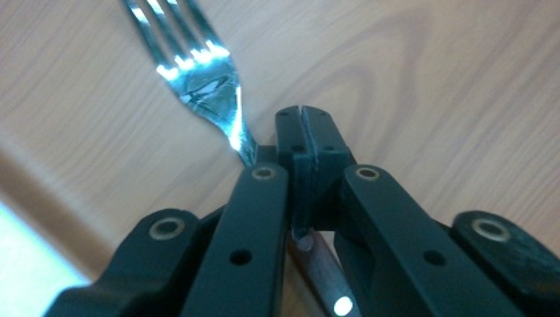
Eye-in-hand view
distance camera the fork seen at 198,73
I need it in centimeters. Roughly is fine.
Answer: About 10 centimeters
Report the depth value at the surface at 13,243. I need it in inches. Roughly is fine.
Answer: About 4 inches
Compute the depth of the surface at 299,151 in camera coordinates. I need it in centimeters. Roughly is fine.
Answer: About 8 centimeters
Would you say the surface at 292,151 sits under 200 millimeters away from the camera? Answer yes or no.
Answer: Yes
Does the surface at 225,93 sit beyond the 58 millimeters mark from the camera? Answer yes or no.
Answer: Yes
